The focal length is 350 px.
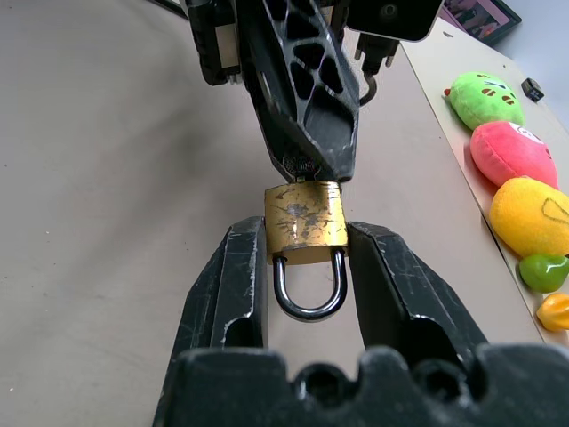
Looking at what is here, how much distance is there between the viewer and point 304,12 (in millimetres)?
105

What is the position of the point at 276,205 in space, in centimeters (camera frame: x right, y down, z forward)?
(-0.1, -0.2, 10.1)

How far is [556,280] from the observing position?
25.8 cm

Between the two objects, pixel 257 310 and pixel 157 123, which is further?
pixel 157 123

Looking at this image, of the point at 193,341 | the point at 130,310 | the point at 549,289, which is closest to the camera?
the point at 193,341

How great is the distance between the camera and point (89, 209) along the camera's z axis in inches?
6.04

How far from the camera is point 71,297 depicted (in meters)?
0.131

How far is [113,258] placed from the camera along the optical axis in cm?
14.7

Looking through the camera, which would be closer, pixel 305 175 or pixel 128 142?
pixel 305 175

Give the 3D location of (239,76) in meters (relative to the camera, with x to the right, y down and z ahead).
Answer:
(-0.016, -0.055, 0.141)

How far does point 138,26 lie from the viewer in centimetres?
23.6

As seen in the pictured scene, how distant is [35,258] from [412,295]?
5.36 inches

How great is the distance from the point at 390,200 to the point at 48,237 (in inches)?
8.50

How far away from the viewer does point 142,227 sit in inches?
6.34

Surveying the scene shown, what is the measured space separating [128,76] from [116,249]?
114 mm

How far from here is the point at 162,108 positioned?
0.205 m

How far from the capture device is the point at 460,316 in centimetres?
6.2

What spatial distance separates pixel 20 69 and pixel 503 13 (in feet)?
3.041

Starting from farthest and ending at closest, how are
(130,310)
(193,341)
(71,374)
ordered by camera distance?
(130,310) → (71,374) → (193,341)

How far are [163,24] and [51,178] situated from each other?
15.4cm

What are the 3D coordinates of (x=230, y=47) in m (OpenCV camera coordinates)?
(-0.018, -0.061, 0.129)

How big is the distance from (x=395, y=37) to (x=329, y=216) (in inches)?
4.29

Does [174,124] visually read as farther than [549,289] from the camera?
No
